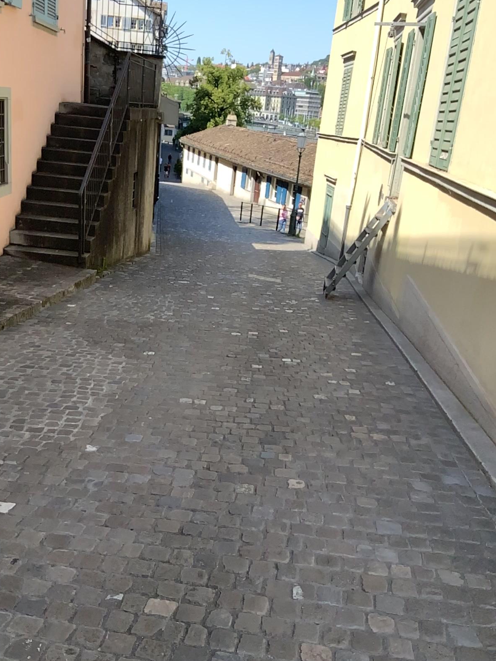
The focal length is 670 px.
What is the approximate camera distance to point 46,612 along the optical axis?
220 centimetres

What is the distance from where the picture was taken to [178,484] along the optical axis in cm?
315

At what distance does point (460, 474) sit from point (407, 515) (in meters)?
0.60

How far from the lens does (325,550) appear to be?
105 inches

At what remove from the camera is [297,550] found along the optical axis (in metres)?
2.66

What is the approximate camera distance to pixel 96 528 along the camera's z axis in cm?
272

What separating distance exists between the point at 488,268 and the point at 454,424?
1152 millimetres

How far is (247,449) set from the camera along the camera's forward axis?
11.8 ft

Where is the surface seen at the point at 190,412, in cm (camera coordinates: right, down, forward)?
(-35, 50, 412)

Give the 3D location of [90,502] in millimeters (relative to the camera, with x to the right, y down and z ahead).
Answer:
(-686, 751, 2911)

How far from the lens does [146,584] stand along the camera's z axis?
7.83ft

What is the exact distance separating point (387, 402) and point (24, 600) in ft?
9.54

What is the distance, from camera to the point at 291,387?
15.5ft

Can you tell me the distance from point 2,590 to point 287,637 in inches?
38.6

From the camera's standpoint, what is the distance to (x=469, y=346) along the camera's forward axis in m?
4.47

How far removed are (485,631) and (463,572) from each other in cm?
33

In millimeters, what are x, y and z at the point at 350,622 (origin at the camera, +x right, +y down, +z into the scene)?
(343, 978, 2276)
